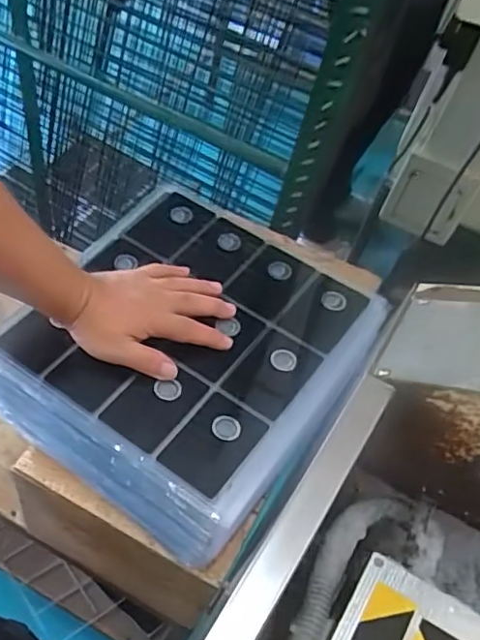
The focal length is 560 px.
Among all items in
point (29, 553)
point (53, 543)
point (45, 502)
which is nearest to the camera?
point (45, 502)

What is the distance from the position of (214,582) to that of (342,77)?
590mm

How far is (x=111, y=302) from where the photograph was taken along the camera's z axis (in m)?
0.50

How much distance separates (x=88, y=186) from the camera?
1183 mm

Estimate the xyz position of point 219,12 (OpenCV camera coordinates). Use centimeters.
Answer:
(-5.1, -46.5, 103.2)

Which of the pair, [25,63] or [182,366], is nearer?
[182,366]

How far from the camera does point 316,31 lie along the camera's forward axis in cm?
95.0

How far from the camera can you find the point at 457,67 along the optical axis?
3.304 ft

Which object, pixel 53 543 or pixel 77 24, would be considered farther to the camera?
pixel 77 24

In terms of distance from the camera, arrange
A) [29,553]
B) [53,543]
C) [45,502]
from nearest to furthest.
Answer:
[45,502], [53,543], [29,553]

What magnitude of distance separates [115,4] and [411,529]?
0.87 metres

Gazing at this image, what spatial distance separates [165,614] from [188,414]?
32.5cm

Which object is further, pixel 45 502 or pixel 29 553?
pixel 29 553

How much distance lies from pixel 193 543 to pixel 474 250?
0.86 metres

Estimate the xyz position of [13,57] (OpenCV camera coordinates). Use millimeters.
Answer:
(-403, -437, 1034)

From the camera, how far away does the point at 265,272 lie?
0.62 meters

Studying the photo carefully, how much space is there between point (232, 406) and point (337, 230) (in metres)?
1.62

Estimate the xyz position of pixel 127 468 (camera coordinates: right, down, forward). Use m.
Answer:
(-0.097, 0.130, 0.460)

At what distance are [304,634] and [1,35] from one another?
1039 mm

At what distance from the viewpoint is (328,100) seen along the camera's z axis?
78.4 cm

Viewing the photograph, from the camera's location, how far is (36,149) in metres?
1.18

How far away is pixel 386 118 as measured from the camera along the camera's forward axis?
2048 millimetres

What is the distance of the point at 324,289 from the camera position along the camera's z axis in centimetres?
62.4
